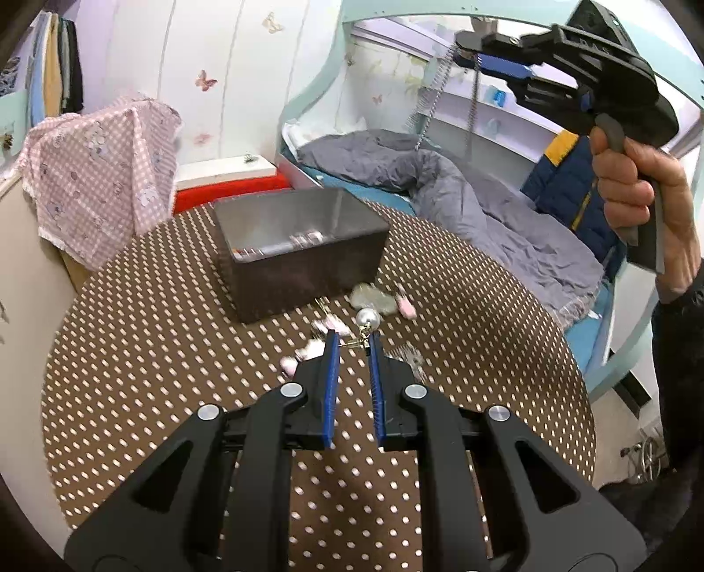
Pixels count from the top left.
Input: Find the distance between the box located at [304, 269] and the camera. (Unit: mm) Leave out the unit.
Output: 205
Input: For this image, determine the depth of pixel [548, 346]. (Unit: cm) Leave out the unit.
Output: 24.5
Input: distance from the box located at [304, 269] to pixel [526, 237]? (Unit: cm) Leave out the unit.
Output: 106.2
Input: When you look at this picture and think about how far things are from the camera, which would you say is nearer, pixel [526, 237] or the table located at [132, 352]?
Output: table located at [132, 352]
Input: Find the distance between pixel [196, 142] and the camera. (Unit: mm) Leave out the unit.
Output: 1241
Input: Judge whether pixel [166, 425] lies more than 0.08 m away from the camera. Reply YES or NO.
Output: YES.
